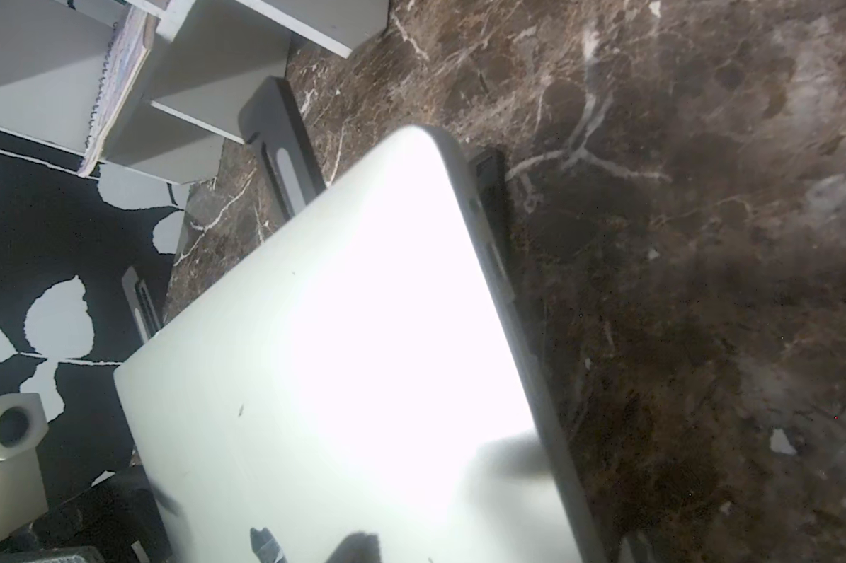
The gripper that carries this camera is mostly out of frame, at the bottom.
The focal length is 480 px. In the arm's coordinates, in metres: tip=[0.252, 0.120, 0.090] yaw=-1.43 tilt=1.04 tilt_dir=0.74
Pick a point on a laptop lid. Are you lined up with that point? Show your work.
Laptop lid: at (335, 363)
Where the gripper would land, going straight down: (528, 548)
Offset right in the picture ≈ -0.051 m
Offset up in the picture ≈ 0.040 m
Picture right, in the arm's axes = (cos(yaw), sin(yaw)) = (cos(-1.43), sin(-1.43)) = (0.140, -0.990)
Picture up, in the arm's axes = (-sin(yaw), cos(yaw)) = (0.990, 0.140)
Move = offset right × picture right + offset up × picture up = -0.051 × (0.140, -0.990) + 0.040 × (0.990, 0.140) = (0.032, 0.056) m
New position = tip + move = (0.252, 0.120) + (0.032, 0.056) = (0.284, 0.176) m
Length of the move = √(0.032² + 0.056²) = 0.064 m
Lined up (within 0.02 m)? 0.064 ≥ 0.02, so no
